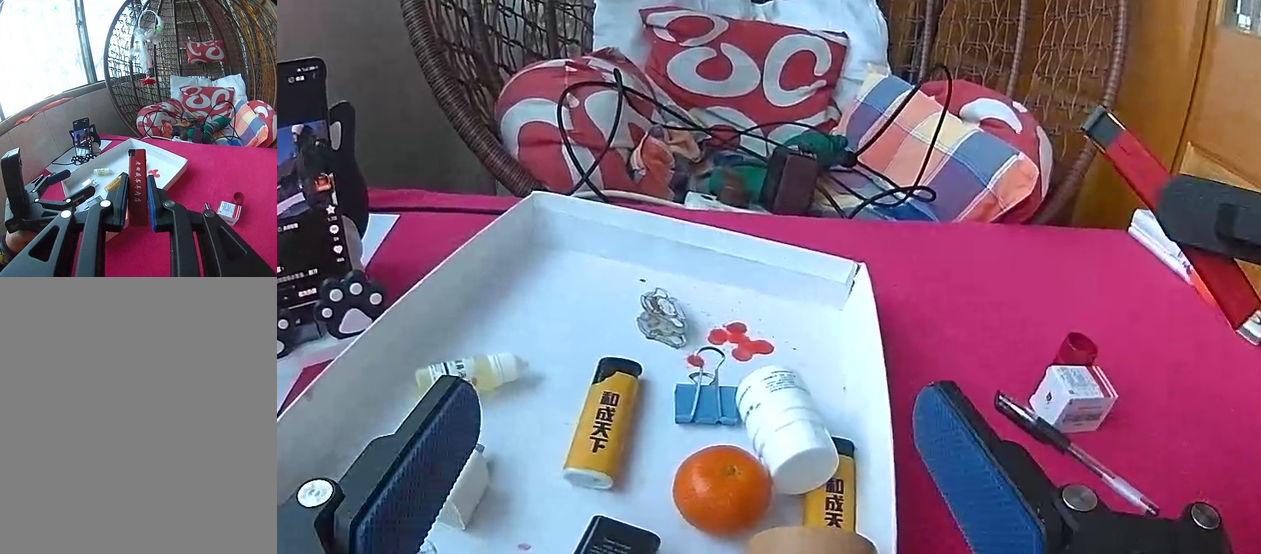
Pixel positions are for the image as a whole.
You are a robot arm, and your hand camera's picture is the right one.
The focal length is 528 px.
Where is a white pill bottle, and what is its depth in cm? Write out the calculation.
Location: (784, 425)
Edges: (750, 445), (820, 413)
Apparent span = √((820 − 750)² + (445 − 413)²) = 77 px
Physical span ≈ 3.4 cm
Depth = focal length × physical span / apparent span = 528 × 3.4 / 77 = 23.3 cm
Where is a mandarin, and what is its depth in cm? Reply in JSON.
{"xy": [722, 489], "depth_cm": 19.5}
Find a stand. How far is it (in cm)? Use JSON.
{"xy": [353, 304], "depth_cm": 25.0}
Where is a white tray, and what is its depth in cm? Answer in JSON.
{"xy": [566, 220], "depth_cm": 38.6}
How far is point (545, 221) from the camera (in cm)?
38.7
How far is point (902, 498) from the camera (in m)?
0.229
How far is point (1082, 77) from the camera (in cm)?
60.6
